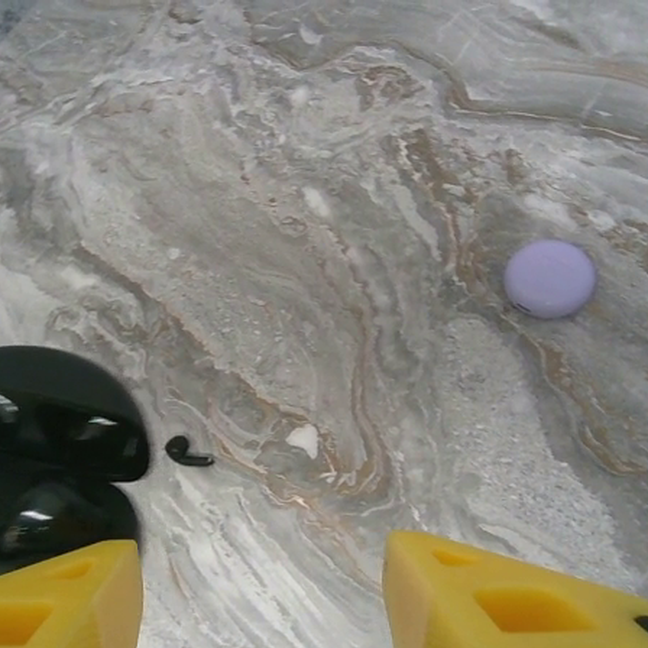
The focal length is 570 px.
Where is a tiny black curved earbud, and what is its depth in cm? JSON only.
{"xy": [178, 447], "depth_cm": 35.9}
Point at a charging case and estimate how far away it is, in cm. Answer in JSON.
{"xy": [7, 470], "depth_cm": 10.6}
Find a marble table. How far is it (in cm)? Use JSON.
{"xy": [268, 217], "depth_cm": 42.3}
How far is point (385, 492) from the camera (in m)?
0.32
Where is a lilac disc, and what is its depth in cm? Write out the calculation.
Pixel: (551, 278)
Opposite edges: (550, 240), (550, 318)
Size in pixels = 318 - 240 = 78 px
Physical size: about 4.9 cm
Depth = focal length * physical size / size in pixels = 570 * 4.9 / 78 = 35.8 cm
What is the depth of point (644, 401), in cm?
30.9
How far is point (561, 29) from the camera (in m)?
0.42
